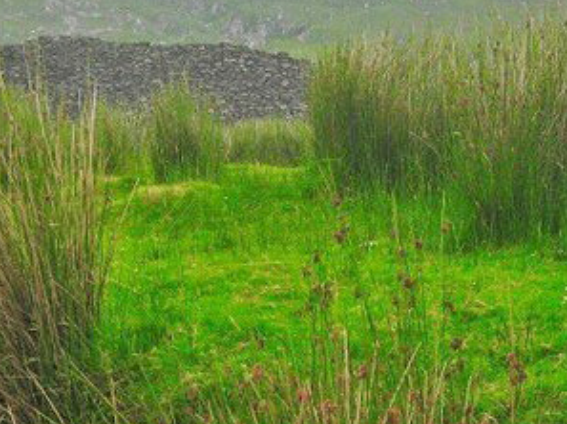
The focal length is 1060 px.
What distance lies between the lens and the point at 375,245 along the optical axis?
615 cm

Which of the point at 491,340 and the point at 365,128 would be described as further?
the point at 365,128

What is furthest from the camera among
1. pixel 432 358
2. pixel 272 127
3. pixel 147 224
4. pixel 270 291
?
pixel 272 127

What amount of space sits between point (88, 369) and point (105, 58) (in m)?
21.1

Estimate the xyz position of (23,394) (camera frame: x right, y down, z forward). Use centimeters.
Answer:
(-102, 72, 423)

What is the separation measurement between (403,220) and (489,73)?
126 centimetres

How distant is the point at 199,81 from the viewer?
2289cm

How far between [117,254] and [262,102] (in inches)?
668

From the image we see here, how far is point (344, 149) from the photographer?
8.58 metres

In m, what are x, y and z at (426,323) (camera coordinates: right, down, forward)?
(0.46, 0.36, 3.40)

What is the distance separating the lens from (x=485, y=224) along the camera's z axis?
6.39m

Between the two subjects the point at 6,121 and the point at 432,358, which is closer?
the point at 432,358

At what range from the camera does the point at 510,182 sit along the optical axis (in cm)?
630

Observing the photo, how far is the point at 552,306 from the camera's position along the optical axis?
15.8 feet

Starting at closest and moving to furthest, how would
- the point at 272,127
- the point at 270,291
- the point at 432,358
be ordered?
the point at 432,358 < the point at 270,291 < the point at 272,127

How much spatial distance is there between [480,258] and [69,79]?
772 inches

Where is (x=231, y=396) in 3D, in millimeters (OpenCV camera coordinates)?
(-189, 673, 3863)

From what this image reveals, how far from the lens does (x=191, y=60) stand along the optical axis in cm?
2439

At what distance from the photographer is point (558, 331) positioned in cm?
454

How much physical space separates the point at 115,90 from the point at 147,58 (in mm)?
1448

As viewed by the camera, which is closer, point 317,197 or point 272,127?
point 317,197

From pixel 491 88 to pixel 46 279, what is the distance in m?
3.63

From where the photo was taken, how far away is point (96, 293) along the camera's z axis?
15.5ft
